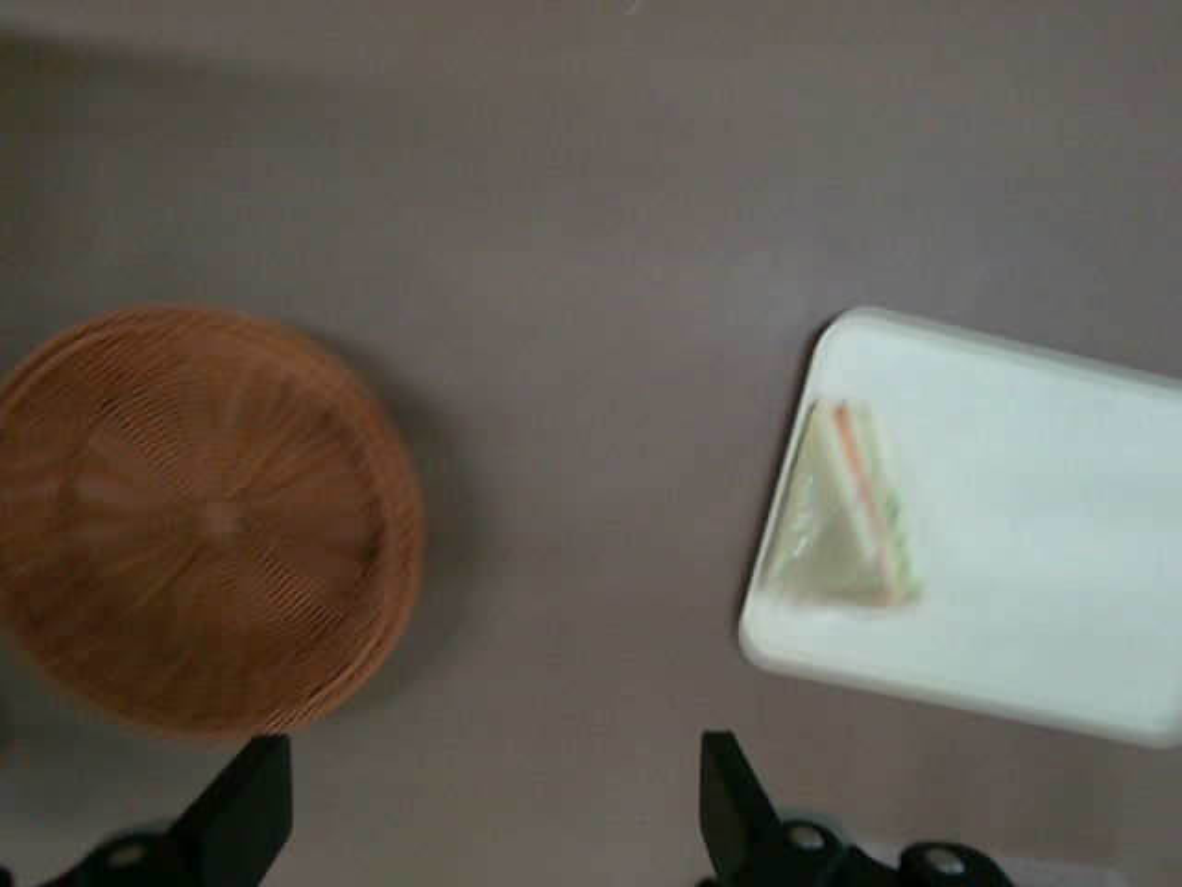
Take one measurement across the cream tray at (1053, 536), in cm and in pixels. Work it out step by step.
Physical size ≈ 27.1 cm
Edge pixels: (955, 706), (1025, 350)
Size in pixels = √((1025 − 955)² + (706 − 350)²) = 363 px
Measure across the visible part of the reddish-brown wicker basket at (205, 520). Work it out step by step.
Physical size ≈ 28.2 cm
Edge pixels: (212, 311), (212, 738)
Size in pixels = 738 − 311 = 427 px
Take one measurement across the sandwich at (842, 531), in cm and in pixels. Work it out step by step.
Physical size ≈ 15.1 cm
Edge pixels: (842, 401), (842, 605)
Size in pixels = 605 − 401 = 204 px
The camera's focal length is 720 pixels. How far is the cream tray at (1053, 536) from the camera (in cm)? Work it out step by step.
Distance = focal length × physical size ÷ size in pixels = 720 × 27.1 ÷ 363 = 53.8 cm
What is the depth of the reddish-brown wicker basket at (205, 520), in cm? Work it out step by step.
Distance = focal length × physical size ÷ size in pixels = 720 × 28.2 ÷ 427 = 47.6 cm
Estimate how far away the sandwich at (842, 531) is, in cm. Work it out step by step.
Distance = focal length × physical size ÷ size in pixels = 720 × 15.1 ÷ 204 = 53.3 cm
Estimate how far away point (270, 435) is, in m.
0.49
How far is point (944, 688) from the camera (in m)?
0.54
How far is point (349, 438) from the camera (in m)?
0.48
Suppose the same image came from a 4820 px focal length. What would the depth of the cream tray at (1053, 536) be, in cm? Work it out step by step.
Distance = focal length × physical size ÷ size in pixels = 4820 × 27.1 ÷ 363 = 359.8 cm
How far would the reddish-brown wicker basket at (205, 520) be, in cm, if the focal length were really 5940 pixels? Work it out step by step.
Distance = focal length × physical size ÷ size in pixels = 5940 × 28.2 ÷ 427 = 392.3 cm
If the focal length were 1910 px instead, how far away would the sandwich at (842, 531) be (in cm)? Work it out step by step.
Distance = focal length × physical size ÷ size in pixels = 1910 × 15.1 ÷ 204 = 141.4 cm
